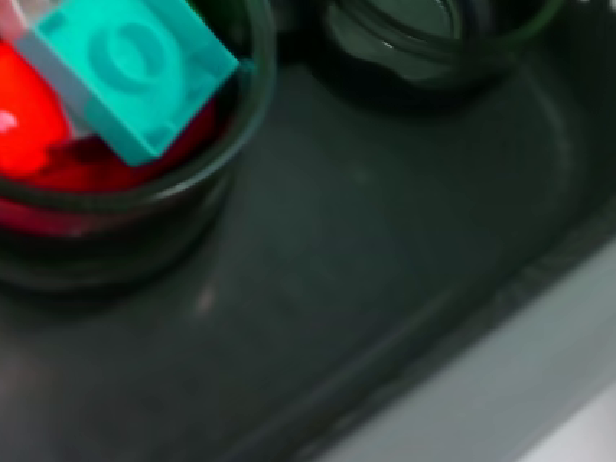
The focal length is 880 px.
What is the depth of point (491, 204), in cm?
26.4
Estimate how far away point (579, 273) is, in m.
0.093
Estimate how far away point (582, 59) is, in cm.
27.2
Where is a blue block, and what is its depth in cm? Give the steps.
Location: (130, 57)
Opposite edges: (74, 111), (190, 8)
Size in the image = sqrt((190 - 74)^2 + (111 - 8)^2) = 155 px
Physical size: about 3.2 cm
Distance from the camera = focal length * physical size / size in the image = 880 * 3.2 / 155 = 18.2 cm
